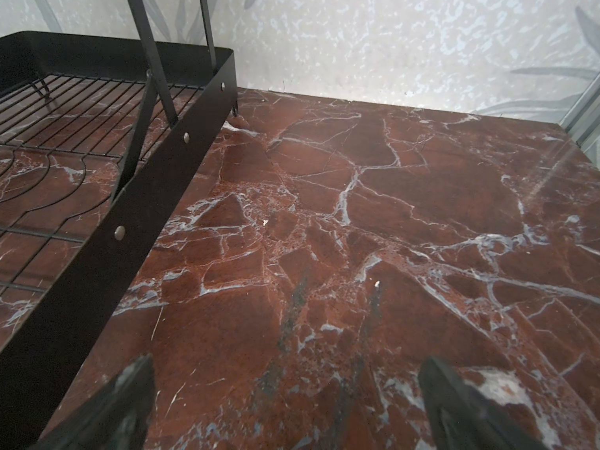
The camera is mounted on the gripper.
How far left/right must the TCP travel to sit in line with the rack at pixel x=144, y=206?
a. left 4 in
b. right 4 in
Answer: a.
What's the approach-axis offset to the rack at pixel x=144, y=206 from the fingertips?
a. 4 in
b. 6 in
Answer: a.
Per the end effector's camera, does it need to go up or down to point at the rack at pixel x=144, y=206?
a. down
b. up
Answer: b.
